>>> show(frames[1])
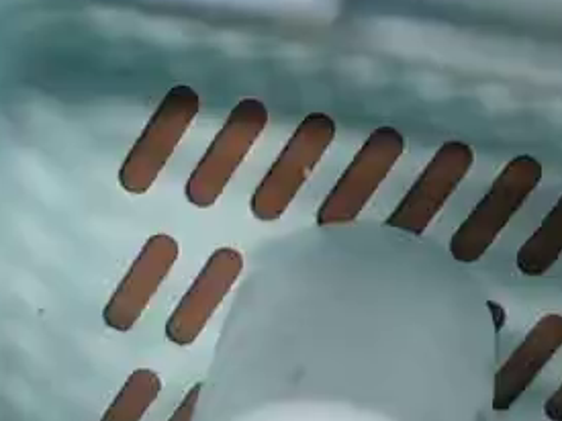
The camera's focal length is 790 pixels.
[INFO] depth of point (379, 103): 8 in
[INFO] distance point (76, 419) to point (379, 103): 5 in
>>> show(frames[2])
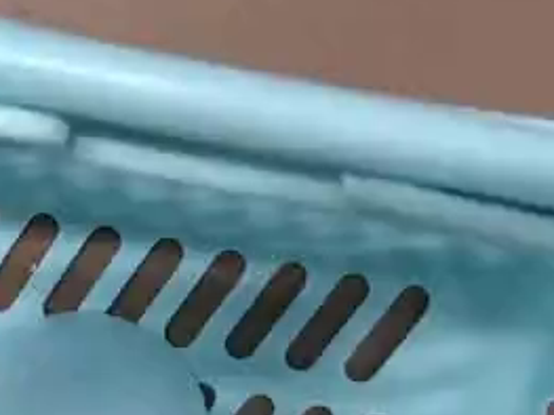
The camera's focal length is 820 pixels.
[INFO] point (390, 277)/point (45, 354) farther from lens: point (390, 277)
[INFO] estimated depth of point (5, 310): 9 in
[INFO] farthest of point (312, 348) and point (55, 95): point (312, 348)
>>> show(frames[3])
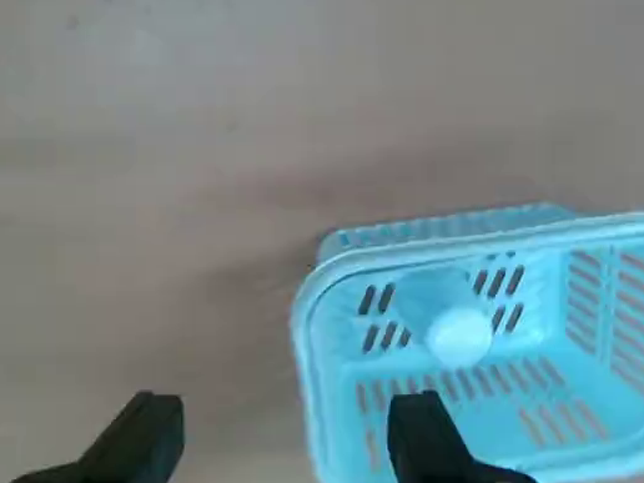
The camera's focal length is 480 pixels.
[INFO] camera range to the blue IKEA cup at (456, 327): 15 in
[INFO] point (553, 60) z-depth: 16 in
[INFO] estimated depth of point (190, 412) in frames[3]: 20 in
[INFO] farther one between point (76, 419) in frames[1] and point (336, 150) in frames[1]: point (76, 419) in frames[1]
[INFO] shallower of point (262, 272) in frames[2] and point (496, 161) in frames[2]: point (496, 161) in frames[2]
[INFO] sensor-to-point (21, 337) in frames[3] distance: 18 in
